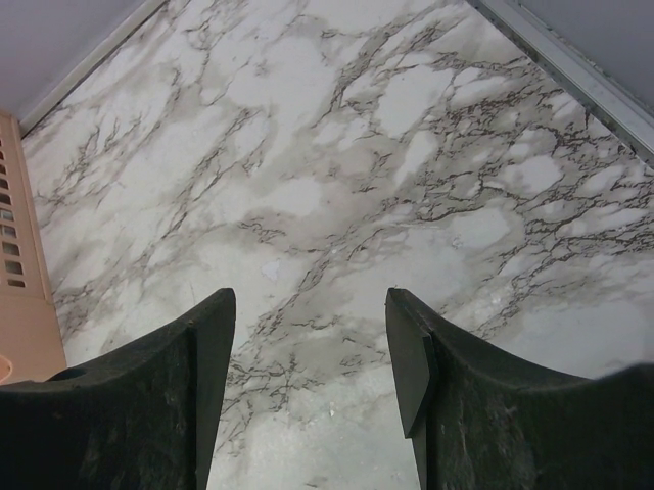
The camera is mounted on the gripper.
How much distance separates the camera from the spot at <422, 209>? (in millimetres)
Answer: 251 mm
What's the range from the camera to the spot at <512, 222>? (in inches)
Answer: 9.0 in
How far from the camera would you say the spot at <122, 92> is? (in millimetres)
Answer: 397 mm
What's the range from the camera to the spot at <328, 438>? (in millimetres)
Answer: 239 mm
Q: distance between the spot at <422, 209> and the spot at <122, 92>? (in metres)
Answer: 0.329 m
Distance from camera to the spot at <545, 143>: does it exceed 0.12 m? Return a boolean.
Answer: True
